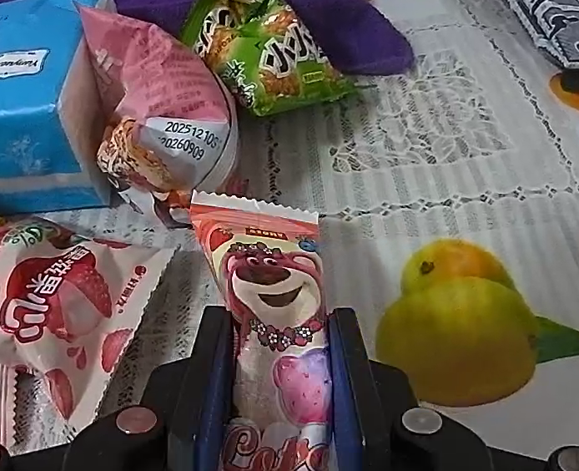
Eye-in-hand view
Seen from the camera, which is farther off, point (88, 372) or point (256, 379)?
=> Point (88, 372) sits farther back.
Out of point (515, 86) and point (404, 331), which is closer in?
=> The closer one is point (404, 331).
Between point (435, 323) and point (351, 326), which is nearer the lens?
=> Closer: point (351, 326)
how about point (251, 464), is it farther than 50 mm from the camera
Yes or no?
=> Yes
